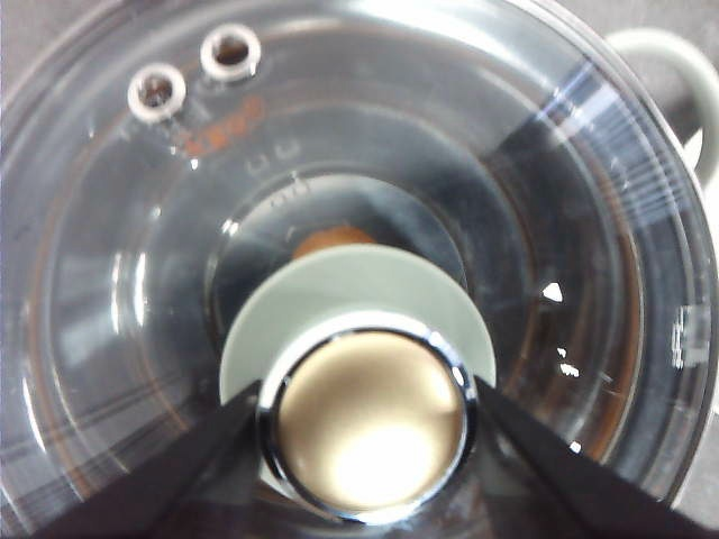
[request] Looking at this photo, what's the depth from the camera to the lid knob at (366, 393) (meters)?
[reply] ~0.104 m.
